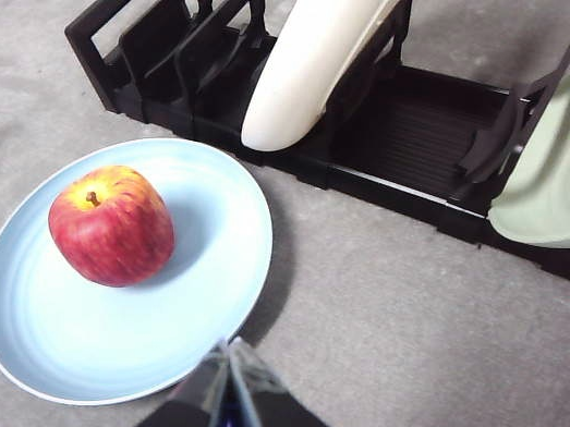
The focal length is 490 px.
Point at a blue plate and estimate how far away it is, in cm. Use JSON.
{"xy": [201, 295], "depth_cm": 31.1}
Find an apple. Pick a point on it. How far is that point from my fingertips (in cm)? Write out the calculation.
Where the fingertips would meet: at (229, 354), depth ≈ 13.4 cm
Apple: at (110, 226), depth ≈ 27.5 cm
Forward = object depth - fingertip depth = 27.5 - 13.4 = 14.1 cm
Right of the fingertips ≈ -6.7 cm
Down from the fingertips ≈ -4.5 cm
Distance = √(forward² + right² + down²) = √(14.1² + (-6.7)² + (-4.5)²) = 16.2 cm
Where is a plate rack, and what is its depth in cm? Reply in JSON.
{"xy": [417, 131], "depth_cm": 34.3}
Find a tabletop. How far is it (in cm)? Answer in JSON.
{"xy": [396, 316], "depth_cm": 28.3}
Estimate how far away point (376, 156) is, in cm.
34.0
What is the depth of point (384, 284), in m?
0.29
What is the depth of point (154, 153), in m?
0.37
